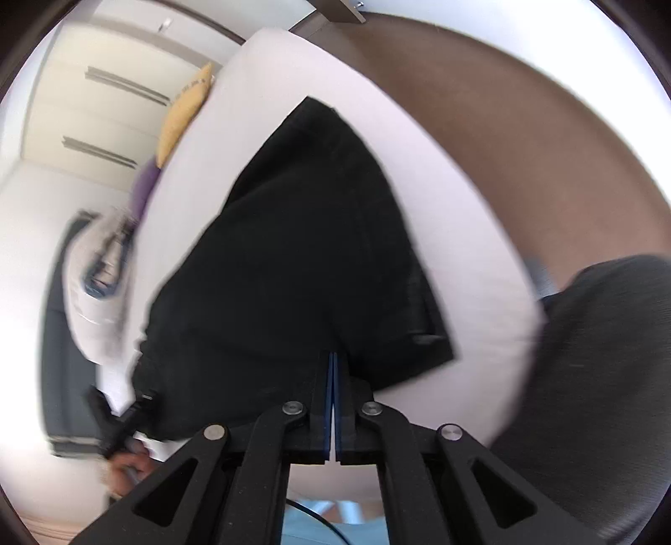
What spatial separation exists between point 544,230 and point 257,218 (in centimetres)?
74.4

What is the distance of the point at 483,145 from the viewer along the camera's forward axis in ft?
2.21

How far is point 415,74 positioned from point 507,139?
0.62 meters

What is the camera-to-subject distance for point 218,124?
0.52 meters

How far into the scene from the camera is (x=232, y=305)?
20.9cm

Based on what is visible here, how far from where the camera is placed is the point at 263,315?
0.615 feet

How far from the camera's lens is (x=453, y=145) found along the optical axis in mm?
743

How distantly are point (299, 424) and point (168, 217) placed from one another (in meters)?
0.77

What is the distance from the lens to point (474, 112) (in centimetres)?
69.4

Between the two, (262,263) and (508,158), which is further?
(508,158)

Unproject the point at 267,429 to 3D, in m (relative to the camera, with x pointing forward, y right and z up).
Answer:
(0.066, -0.020, -0.041)

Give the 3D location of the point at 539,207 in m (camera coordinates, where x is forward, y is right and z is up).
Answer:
(0.553, 0.591, 0.241)

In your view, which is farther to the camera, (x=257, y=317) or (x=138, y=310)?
(x=138, y=310)

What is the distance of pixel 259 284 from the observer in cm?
19.2

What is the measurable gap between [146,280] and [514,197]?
1199 millimetres

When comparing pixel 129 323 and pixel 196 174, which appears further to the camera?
pixel 129 323

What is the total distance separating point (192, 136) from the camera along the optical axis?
0.72 metres
